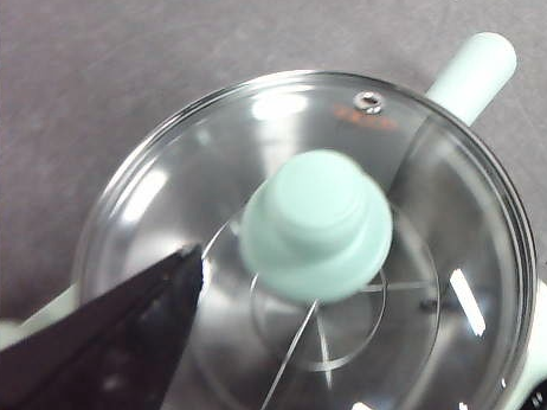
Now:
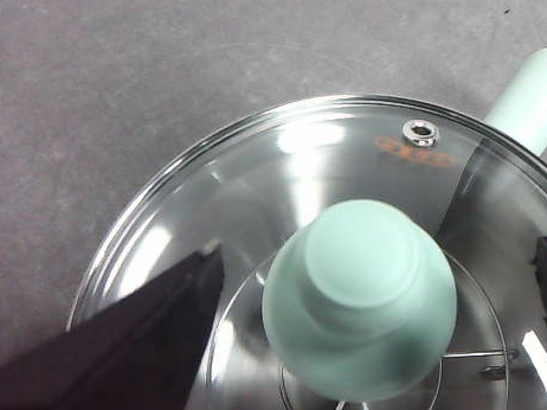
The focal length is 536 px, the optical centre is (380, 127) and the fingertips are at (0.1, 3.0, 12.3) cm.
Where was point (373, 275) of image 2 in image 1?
[328, 205]
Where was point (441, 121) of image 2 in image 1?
[386, 93]
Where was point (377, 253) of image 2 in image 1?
[331, 188]
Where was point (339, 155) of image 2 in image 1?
[301, 121]
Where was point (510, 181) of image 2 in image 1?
[445, 146]
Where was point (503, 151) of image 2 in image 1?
[438, 119]
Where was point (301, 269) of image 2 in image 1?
[272, 200]
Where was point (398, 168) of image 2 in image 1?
[351, 132]
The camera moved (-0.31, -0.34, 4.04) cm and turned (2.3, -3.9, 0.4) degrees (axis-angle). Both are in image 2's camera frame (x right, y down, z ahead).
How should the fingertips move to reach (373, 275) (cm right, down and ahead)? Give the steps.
In image 1: (328, 205)
Lens distortion: small
Corrected for the turn = (328, 205) rotated by (-2.3, 3.9, -0.4) degrees = (365, 227)
Shift in y = 227 − 275 = -48 px
Pixels from centre = 227 − 127 = 100 px
Depth = (focal length × move down − pixels from centre × move ahead) ÷ shift = (536 × (-0.34) − 100 × 4.04) ÷ (-48) = (-182.24 − 404) ÷ (-48) = -586.24 ÷ (-48) = 12.2 cm
Right of the camera = (x − centre x) × depth ÷ focal length = (373 − 380) × 12.2 ÷ 536 = -0.2 cm
Down from the camera = (y − centre y) × depth ÷ focal length = (275 − 127) × 12.2 ÷ 536 = 3.4 cm
From the fingertips = (right, down, depth) − fingertips = (-0.2, 3.4, 12.2) − (0.1, 3.0, 12.3) = (-0.3, 0.4, -0.1) cm
Between the fingers? yes
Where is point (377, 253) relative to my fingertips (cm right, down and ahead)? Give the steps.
In image 1: (331, 188)
Lens distortion: small
Corrected for the turn = (331, 188) rotated by (-2.3, 3.9, -0.4) degrees = (368, 210)
Shift in y = 210 − 253 = -43 px
Pixels from centre = 210 − 127 = 83 px
Depth = (focal length × move down − pixels from centre × move ahead) ÷ shift = (536 × (-0.34) − 83 × 4.04) ÷ (-43) = (-182.24 − 335.32) ÷ (-43) = -517.56 ÷ (-43) = 12.0 cm
Right of the camera = (x − centre x) × depth ÷ focal length = (377 − 380) × 12.0 ÷ 536 = -0.1 cm
Down from the camera = (y − centre y) × depth ÷ focal length = (253 − 127) × 12.0 ÷ 536 = 2.8 cm
From the fingertips = (right, down, depth) − fingertips = (-0.1, 2.8, 12.0) − (0.1, 3.0, 12.3) = (-0.2, -0.2, -0.3) cm
Between the fingers? yes
